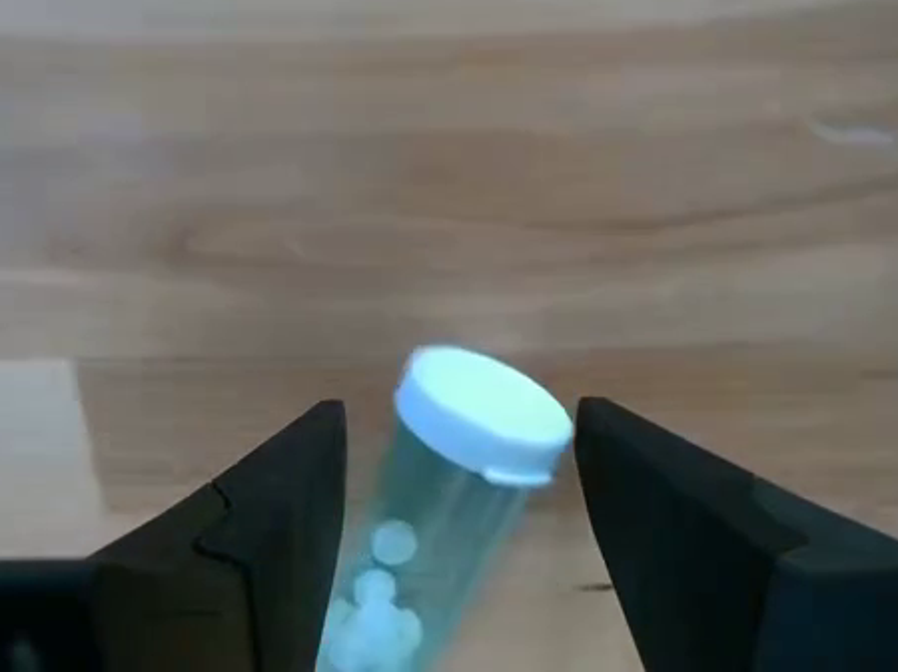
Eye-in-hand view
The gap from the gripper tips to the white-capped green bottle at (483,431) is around 5 millimeters.
